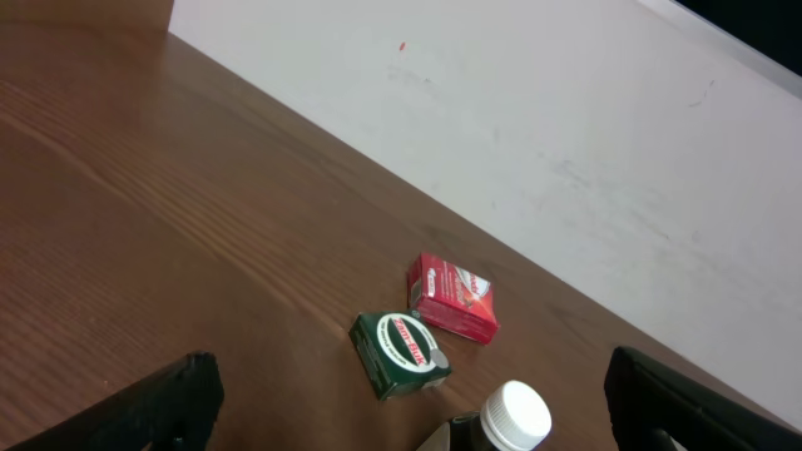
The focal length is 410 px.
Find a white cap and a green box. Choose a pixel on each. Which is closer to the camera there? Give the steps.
White cap: pixel (516, 417), depth ≈ 19.1 cm
Green box: pixel (405, 361), depth ≈ 30.1 cm
Depths: 19.1 < 30.1
Answer: white cap
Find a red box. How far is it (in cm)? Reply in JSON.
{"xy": [449, 292], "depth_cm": 38.5}
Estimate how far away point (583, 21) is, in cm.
49.7
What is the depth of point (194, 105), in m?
0.506
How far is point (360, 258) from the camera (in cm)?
42.2
